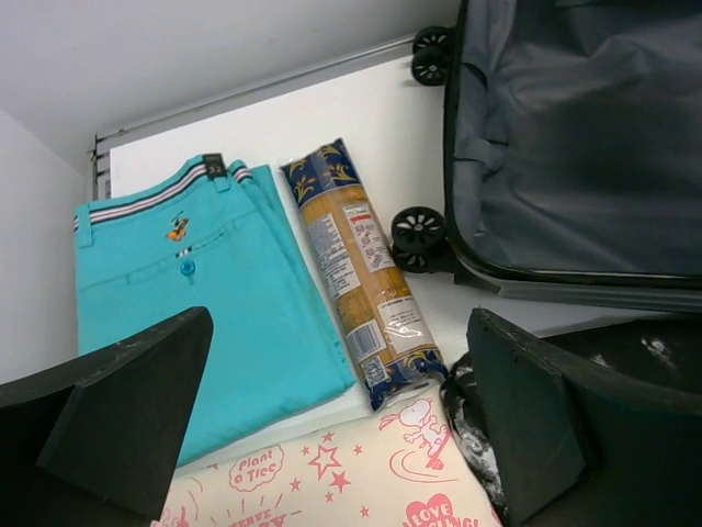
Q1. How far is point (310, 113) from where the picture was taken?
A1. About 21 in.

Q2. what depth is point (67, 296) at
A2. Maybe 22 in.

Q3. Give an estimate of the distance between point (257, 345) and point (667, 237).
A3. About 15 in, straight-line.

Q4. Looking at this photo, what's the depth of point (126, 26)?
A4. 20 in, roughly.

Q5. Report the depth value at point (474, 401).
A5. That's 13 in.

